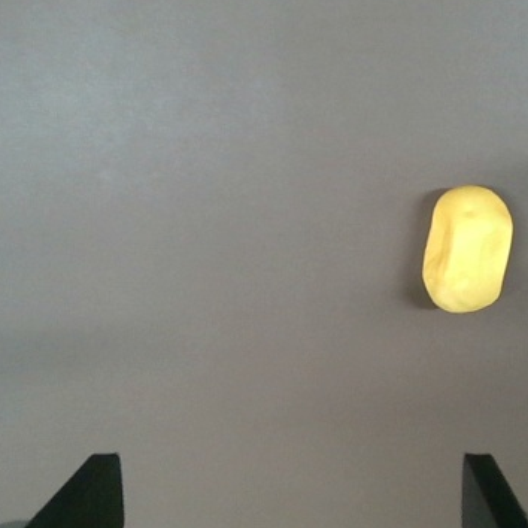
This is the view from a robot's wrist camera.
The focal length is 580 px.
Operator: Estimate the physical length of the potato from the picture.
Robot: close to 9.5 centimeters
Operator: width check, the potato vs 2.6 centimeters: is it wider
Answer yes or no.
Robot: Yes.
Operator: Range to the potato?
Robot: About 41.7 centimeters.
